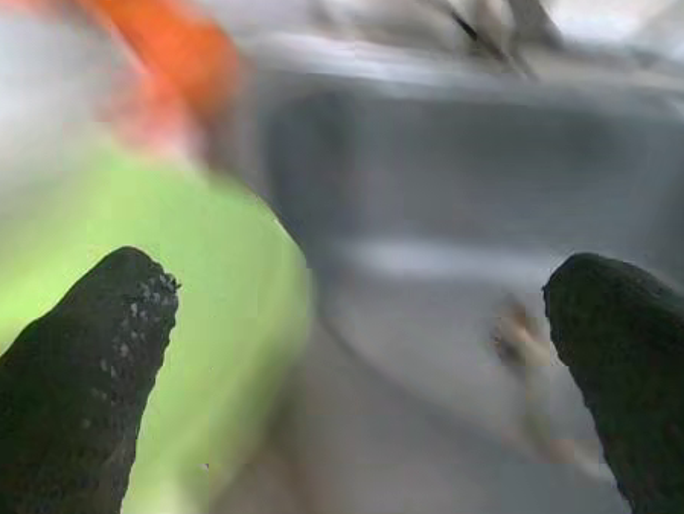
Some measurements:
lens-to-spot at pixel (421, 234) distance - 21.1in
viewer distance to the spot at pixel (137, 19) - 14.4in
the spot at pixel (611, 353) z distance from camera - 3.4in
